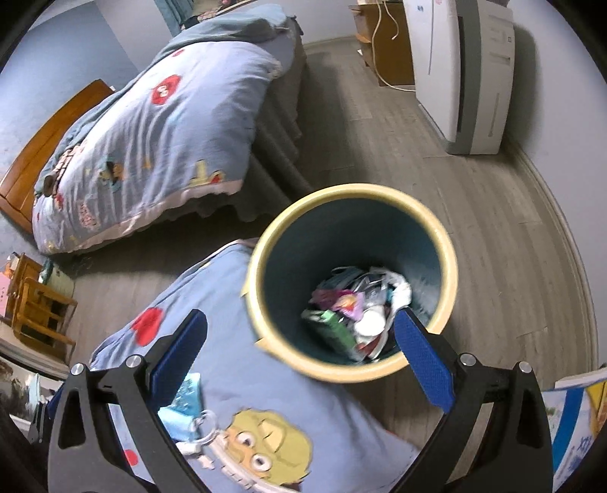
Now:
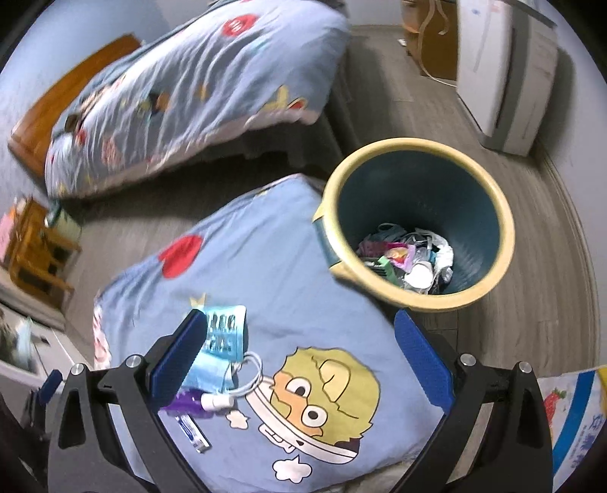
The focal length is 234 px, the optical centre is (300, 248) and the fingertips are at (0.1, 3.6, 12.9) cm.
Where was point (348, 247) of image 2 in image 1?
[271, 321]
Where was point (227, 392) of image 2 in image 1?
[194, 441]
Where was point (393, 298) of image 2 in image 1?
[309, 372]
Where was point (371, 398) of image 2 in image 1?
[305, 451]
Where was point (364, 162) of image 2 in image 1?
[290, 224]
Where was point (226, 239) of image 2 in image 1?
[179, 312]
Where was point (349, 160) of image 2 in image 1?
[274, 227]
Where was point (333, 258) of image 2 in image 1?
[258, 333]
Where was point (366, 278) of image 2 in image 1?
[284, 353]
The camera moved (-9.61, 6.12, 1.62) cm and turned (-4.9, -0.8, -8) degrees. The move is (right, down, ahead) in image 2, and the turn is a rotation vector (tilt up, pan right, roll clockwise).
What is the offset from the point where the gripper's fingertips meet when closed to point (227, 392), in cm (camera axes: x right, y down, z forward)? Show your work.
Match in image 1: (194, 441)
Lens distortion: too large to triangulate
Depth by eye ≈ 22.8 cm
Right of the camera ≈ -8.6 cm
Down from the camera ≈ 17.0 cm
Offset = (right, down, depth) - fingertips = (-8.6, 17.0, 22.8) - (0.1, 3.6, 12.9) = (-8.7, 13.4, 9.9) cm
Between the fingers? no
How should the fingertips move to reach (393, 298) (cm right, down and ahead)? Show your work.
Match in image 1: (309, 372)
Lens distortion: too large to triangulate
Depth by eye ≈ 21.4 cm
Right of the camera ≈ 9.1 cm
Down from the camera ≈ 4.9 cm
Offset = (right, down, depth) - fingertips = (9.1, 4.9, 21.4) - (0.1, 3.6, 12.9) = (9.0, 1.3, 8.5) cm
Between the fingers? no
